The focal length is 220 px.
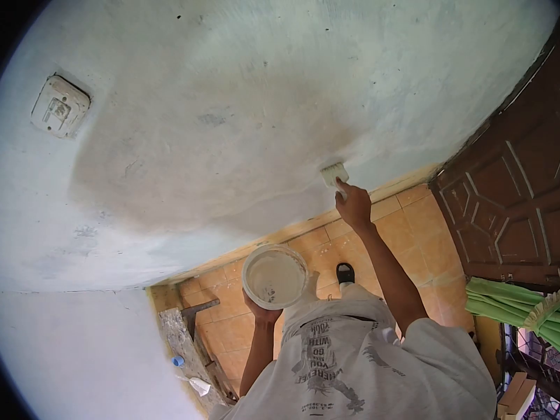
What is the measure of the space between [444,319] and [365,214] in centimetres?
137.4

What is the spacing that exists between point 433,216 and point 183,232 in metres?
1.547

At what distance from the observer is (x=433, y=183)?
128.6 cm

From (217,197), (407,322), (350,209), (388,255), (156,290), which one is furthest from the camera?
(156,290)

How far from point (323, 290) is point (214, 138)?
1.378 m

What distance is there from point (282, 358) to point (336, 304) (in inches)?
10.22

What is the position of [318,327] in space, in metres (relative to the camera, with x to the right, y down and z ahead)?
(0.081, 0.260, 0.423)

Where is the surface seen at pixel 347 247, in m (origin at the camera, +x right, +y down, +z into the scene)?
(0.472, 0.261, 1.448)

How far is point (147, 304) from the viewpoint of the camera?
1.330m

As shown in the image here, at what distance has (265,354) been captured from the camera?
0.466 m

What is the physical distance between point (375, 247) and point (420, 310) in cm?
18.1

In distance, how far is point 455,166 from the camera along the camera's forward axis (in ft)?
3.056

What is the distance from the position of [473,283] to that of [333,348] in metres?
1.326

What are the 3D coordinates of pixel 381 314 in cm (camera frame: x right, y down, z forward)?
(25.9, 27.2, 46.7)

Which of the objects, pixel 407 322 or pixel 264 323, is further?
pixel 264 323

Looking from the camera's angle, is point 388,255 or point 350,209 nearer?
point 388,255

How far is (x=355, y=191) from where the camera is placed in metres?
0.507

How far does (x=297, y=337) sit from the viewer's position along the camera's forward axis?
0.424m

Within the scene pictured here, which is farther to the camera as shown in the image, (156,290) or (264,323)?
(156,290)

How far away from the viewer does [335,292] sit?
138.7 centimetres

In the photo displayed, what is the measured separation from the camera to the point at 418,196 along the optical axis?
4.473 feet

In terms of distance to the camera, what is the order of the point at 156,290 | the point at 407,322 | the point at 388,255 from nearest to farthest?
the point at 407,322 → the point at 388,255 → the point at 156,290

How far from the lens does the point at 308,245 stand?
152.9 cm
